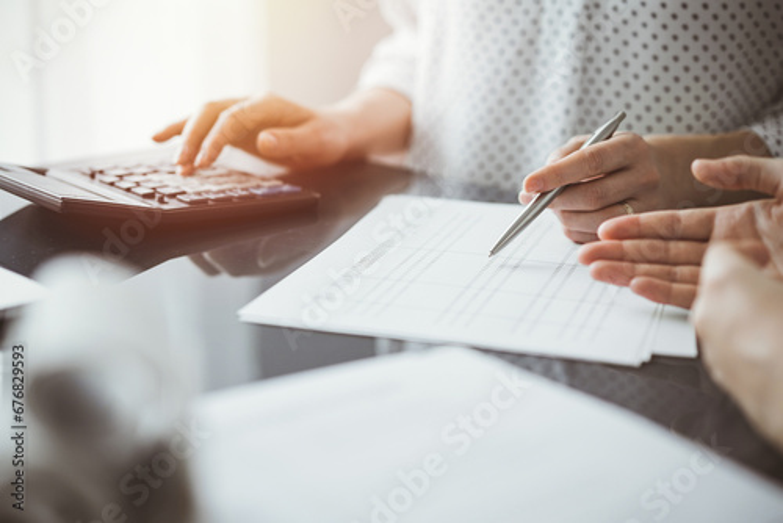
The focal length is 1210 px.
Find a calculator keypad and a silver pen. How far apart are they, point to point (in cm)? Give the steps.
Calculator keypad: at (188, 187), depth ≈ 95.9 cm
Silver pen: at (555, 193), depth ≈ 89.2 cm
Offset across the image ≈ 28.2 cm
Depth offset = 95.9 - 89.2 = 6.7 cm
Straight-line distance = √(offset across the image² + depth offset²) = √(28.2² + 6.7²) = 29.0 cm
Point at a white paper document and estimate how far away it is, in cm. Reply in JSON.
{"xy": [469, 287], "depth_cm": 80.5}
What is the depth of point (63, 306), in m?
0.767
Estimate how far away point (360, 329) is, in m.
0.743
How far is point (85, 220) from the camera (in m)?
0.895
